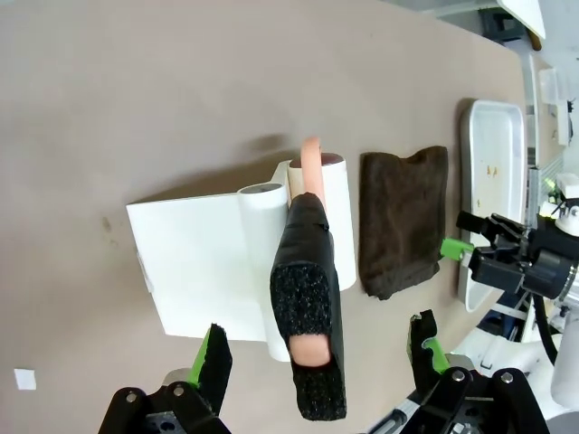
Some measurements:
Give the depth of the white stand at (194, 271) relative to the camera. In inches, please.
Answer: 8 inches
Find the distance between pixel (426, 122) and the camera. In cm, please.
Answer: 38 centimeters
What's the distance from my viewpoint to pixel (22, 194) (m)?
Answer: 0.16 meters
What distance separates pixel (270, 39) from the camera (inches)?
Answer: 9 inches
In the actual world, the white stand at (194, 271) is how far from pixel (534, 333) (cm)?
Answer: 221 centimeters
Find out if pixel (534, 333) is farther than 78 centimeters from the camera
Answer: yep
